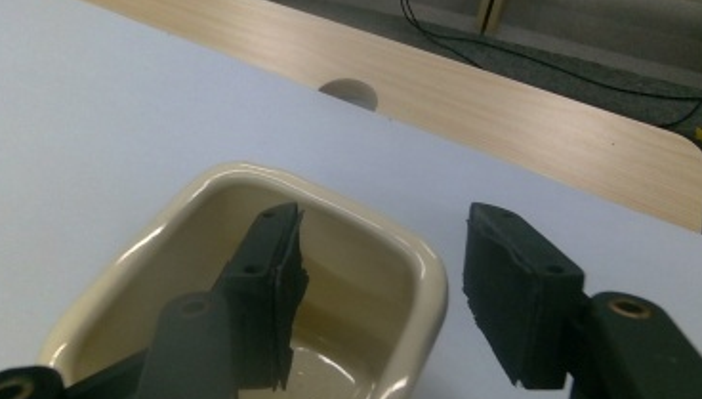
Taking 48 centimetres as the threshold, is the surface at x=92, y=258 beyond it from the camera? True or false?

False.

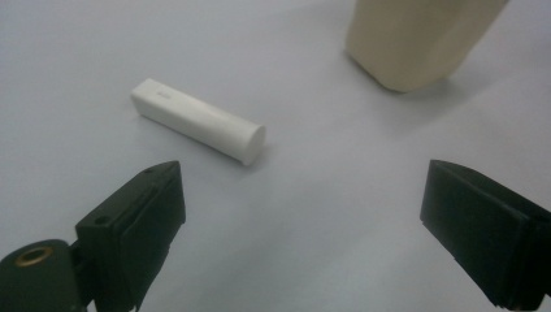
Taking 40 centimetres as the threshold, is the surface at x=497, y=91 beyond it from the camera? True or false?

False.

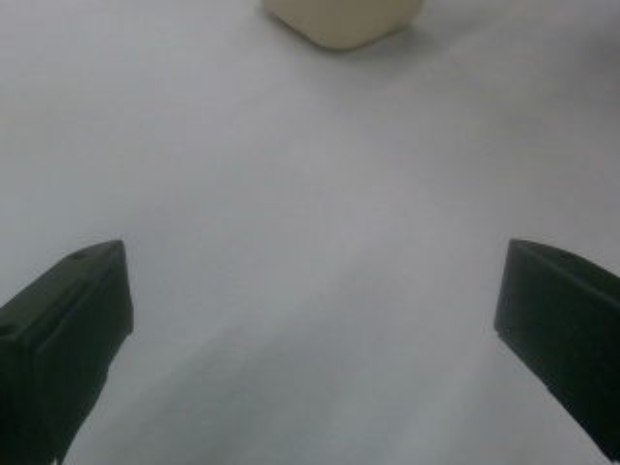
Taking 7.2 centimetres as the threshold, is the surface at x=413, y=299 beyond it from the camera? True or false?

True.

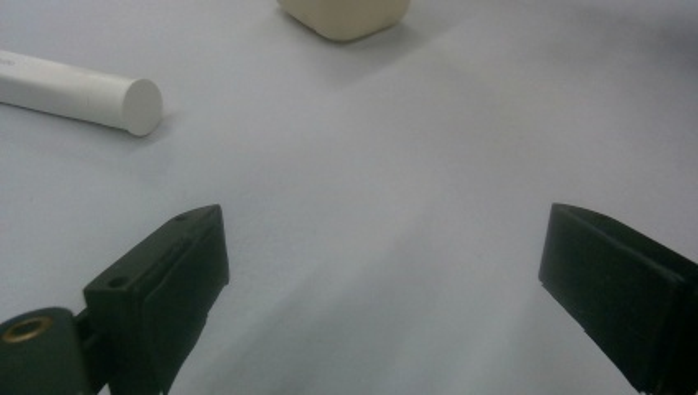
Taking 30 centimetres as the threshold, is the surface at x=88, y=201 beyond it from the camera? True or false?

False.

